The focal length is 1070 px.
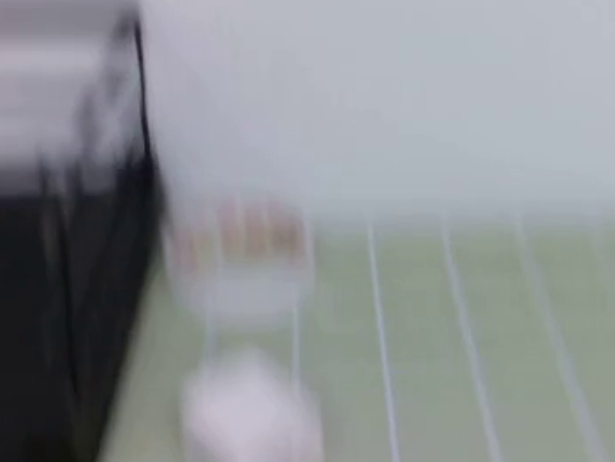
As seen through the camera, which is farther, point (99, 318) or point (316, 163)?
point (316, 163)

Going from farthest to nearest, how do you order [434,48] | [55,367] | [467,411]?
[434,48] > [467,411] > [55,367]

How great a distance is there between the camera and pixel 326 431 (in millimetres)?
543

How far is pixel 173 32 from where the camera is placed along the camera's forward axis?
715 millimetres

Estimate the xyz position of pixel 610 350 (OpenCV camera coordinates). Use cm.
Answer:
(17.1, 6.7, 59.6)

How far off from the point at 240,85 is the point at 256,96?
0.042ft

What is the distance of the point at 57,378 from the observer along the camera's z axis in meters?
0.504

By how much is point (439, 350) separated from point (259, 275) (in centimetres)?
12.2

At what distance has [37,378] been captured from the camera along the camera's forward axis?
50.2cm

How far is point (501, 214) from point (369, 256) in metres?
0.108

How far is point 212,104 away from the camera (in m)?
0.735

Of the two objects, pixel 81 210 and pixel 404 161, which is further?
pixel 404 161

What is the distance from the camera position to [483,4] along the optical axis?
0.690 metres

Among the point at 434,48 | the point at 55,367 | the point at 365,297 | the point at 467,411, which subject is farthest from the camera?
the point at 434,48

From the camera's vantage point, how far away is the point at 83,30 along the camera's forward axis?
0.726 metres

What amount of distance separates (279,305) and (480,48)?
0.222m

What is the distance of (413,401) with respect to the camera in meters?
0.561

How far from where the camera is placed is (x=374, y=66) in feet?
2.346

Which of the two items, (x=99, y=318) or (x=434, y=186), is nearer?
(x=99, y=318)

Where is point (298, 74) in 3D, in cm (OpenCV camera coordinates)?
(-0.6, -10.6, 72.1)

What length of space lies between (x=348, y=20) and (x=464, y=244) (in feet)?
0.548

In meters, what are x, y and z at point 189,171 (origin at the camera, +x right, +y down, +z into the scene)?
(-0.083, -0.042, 0.758)

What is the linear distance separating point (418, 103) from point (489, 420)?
256 mm
